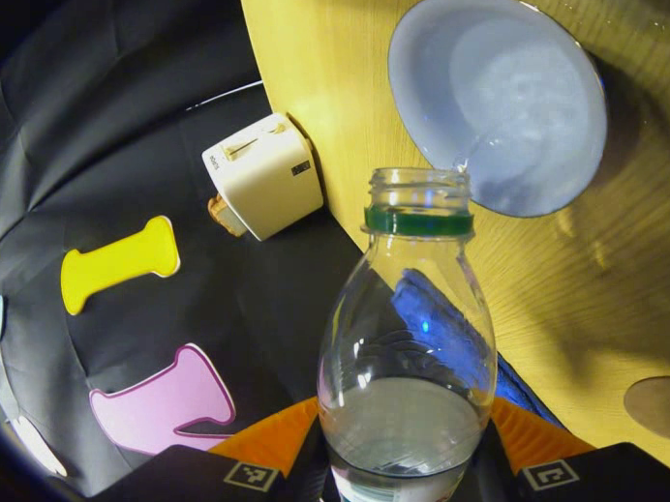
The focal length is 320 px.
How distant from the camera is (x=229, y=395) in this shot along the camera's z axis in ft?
1.331

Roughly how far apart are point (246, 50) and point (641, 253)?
68.9 centimetres

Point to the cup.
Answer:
[499, 101]

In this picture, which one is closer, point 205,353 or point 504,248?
point 504,248

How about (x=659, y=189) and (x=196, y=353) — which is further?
(x=196, y=353)

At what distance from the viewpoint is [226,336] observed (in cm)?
46.3

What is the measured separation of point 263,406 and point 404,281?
0.421m

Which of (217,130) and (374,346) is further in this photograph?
(217,130)

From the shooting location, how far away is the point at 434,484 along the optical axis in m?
0.077

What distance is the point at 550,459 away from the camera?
2.11 inches

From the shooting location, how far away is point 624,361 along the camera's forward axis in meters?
0.136

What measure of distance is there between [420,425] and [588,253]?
0.481 feet

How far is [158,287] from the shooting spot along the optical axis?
511mm

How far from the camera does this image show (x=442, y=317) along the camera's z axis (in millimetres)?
81

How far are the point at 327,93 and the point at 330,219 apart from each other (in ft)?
1.041

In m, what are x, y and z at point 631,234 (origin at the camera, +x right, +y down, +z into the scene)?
(0.144, -0.010, 0.100)

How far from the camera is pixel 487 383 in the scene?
0.081 meters

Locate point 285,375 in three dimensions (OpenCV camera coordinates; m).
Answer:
(-0.082, 0.208, 0.426)
